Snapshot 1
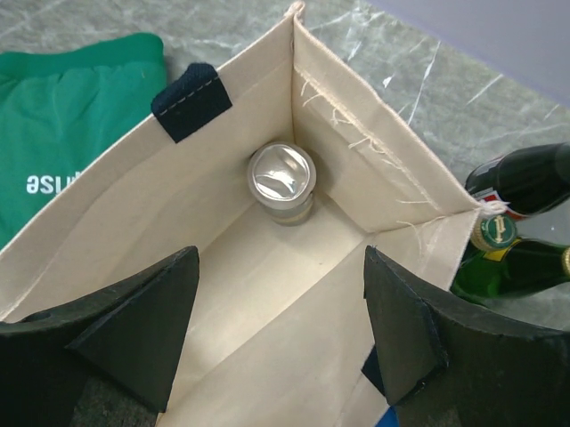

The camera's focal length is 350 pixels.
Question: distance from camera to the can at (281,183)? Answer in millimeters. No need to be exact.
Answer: 276 mm

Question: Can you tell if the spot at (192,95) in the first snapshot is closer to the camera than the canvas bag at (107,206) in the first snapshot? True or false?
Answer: true

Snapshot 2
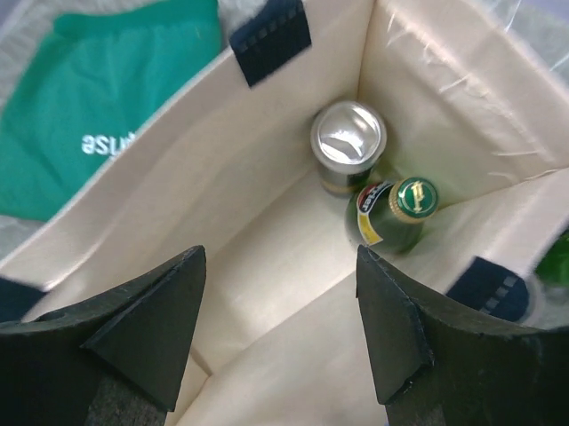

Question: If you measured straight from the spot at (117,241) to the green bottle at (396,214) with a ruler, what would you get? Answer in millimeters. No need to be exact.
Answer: 165 mm

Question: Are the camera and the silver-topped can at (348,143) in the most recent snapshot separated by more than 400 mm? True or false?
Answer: false

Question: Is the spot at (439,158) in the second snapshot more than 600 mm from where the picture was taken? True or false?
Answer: false

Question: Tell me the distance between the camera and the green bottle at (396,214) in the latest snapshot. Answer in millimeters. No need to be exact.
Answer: 217 mm

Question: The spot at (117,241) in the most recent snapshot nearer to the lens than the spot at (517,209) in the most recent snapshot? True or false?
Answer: false

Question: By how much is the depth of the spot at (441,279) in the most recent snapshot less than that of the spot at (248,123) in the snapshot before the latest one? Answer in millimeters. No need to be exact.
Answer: 48 mm

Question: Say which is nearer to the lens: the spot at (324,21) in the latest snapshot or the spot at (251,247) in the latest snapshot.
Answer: the spot at (324,21) in the latest snapshot

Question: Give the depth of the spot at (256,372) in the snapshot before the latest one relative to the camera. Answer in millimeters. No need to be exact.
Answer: 309 mm

